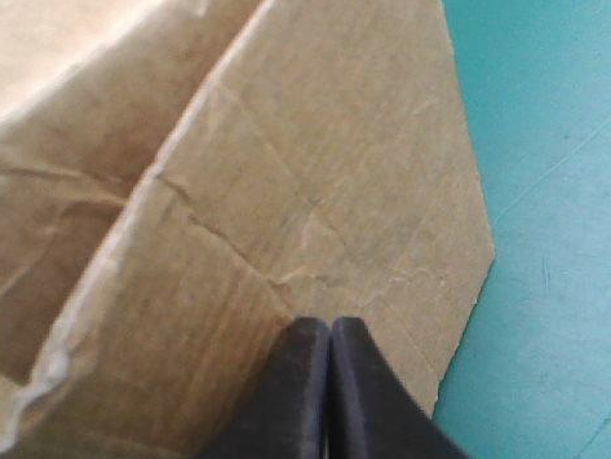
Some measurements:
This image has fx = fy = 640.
Operator: So which is further, pixel (226, 375) or pixel (407, 221)?
Robot: pixel (407, 221)
Operator: Which sits in front relative to the camera, pixel (332, 5) or pixel (495, 440)?
Robot: pixel (332, 5)
Operator: What distance is pixel (406, 128) from the camera at? [cm] Round it. Number only.
Robot: 14
Operator: In this image, is pixel (357, 113) over 7 centimetres away from the camera? (yes/no)
Robot: Yes.
